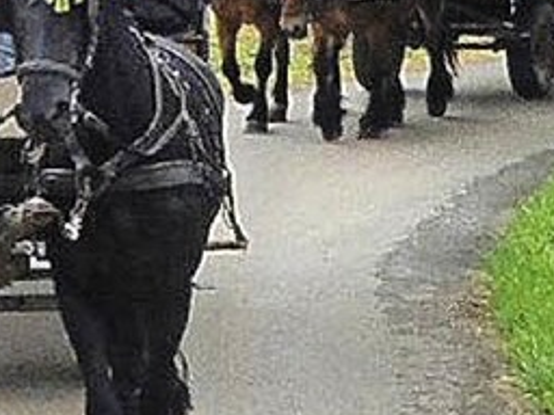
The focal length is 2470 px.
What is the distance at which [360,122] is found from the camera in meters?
17.9

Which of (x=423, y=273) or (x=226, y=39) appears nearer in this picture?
(x=423, y=273)

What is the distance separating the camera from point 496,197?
15333 millimetres

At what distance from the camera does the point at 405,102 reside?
1931cm

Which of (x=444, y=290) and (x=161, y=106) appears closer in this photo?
(x=161, y=106)

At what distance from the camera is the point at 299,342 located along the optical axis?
447 inches

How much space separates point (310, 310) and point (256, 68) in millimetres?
6223

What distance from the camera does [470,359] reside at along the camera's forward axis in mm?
11045

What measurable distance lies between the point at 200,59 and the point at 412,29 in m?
8.62

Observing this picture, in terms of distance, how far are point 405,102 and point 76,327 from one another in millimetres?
11512

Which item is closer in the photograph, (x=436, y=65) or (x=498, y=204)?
(x=498, y=204)

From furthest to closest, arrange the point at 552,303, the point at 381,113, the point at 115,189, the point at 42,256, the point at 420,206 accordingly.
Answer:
the point at 381,113 → the point at 420,206 → the point at 552,303 → the point at 42,256 → the point at 115,189

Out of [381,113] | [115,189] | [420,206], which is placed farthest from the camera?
[381,113]

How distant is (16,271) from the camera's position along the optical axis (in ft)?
30.2

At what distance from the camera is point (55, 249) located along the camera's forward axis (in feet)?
26.1

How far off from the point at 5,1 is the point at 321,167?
351 inches

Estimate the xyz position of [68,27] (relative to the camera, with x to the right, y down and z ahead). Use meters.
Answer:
(-0.63, -0.54, 7.39)

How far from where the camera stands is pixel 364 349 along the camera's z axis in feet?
37.0

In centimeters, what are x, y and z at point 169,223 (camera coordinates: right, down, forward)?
(-35, 5, 809)

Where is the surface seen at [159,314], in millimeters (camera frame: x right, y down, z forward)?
(-390, 354, 8158)

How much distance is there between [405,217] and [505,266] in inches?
81.8

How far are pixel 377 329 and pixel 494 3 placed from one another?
27.4ft

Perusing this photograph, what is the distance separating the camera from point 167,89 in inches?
326
